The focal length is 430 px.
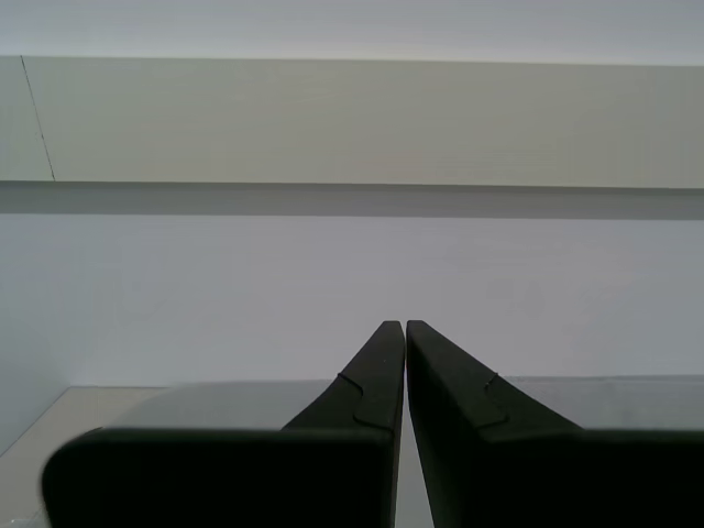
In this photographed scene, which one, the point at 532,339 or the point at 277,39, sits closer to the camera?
the point at 277,39

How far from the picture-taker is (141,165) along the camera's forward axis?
0.43m

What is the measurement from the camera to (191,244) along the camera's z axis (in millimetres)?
526

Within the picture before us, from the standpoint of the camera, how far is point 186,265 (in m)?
0.54

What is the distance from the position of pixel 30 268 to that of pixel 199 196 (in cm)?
23.9

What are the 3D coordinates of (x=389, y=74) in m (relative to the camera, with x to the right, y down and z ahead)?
(0.027, -0.181, 0.403)

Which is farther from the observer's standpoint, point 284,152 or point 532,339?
point 532,339

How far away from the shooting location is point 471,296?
1.846ft

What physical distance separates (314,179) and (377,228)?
0.385 ft

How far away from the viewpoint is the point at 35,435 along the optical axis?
513 millimetres

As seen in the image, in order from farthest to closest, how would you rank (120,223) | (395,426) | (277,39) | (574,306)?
(574,306)
(120,223)
(277,39)
(395,426)

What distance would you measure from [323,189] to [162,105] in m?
0.19

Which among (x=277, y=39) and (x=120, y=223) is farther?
(x=120, y=223)

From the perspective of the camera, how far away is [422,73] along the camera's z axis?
15.91 inches

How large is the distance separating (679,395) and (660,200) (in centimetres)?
26.4

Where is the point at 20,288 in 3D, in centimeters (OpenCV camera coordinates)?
(-42.9, 2.6, 54.1)

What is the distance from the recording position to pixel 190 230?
20.45 inches

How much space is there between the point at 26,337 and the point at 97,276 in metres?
0.14

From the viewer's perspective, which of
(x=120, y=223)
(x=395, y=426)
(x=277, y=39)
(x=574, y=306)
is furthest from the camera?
(x=574, y=306)

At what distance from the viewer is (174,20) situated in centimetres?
41.7

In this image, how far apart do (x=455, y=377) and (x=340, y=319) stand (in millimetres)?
504

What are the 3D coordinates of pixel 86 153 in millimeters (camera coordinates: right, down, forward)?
(-270, -112, 421)

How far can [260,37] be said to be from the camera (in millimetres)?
425
